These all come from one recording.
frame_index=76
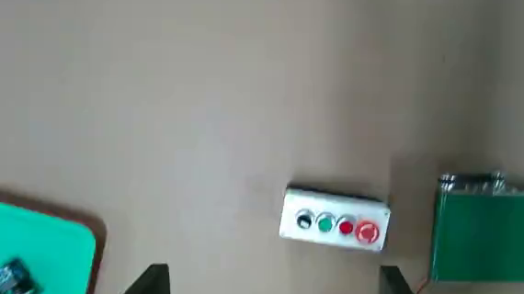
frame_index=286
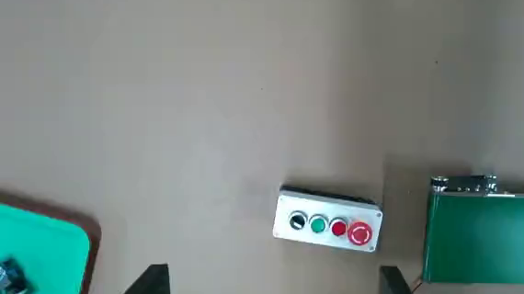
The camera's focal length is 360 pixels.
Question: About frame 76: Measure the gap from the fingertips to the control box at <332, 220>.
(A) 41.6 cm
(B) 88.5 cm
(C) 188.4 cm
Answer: (A) 41.6 cm

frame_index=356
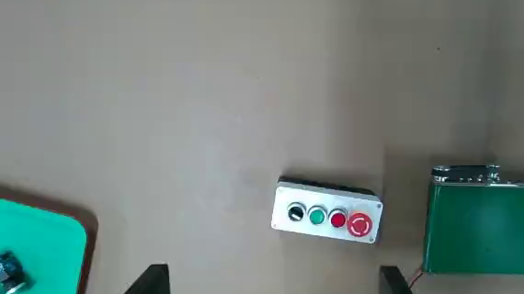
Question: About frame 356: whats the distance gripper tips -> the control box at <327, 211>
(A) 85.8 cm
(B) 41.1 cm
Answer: (B) 41.1 cm

